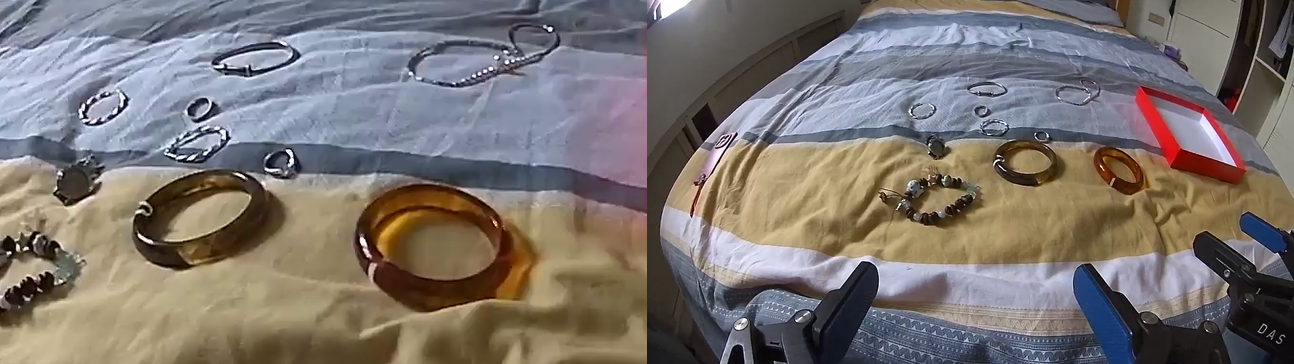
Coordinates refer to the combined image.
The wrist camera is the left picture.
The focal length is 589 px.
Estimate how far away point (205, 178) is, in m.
0.33
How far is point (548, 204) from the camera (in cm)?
30.5
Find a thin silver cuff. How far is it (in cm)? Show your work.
Location: (256, 56)
Edges: (214, 70), (295, 48)
Apparent size = √((295 - 214)² + (70 - 48)²) = 84 px
Actual size ≈ 6.7 cm
Depth = focal length · actual size / apparent size = 589 · 6.7 / 84 = 47.0 cm
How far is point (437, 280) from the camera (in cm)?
25.9
